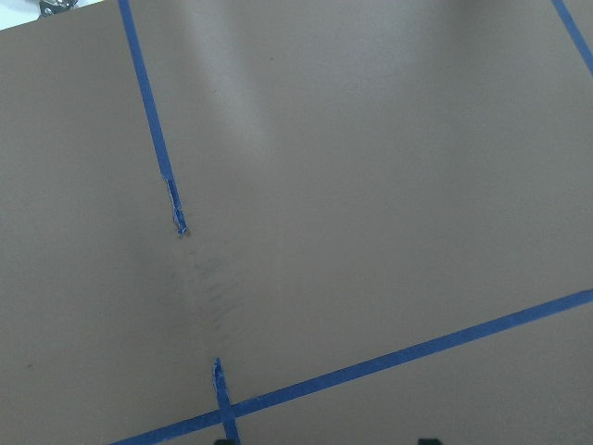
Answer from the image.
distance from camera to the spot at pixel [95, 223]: 37 centimeters.
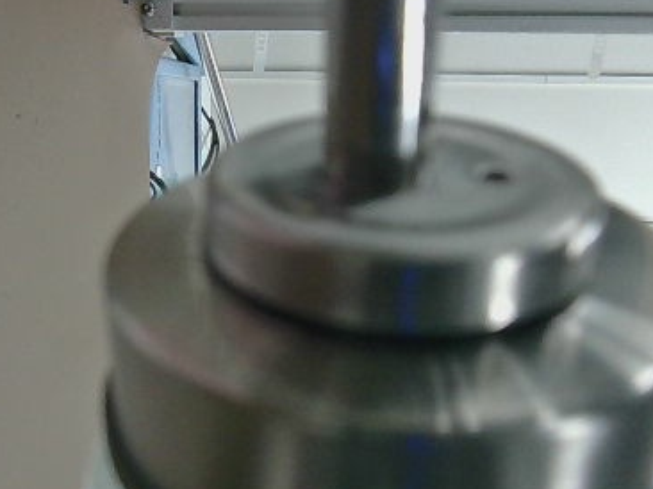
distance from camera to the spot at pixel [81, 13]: 46 centimeters.
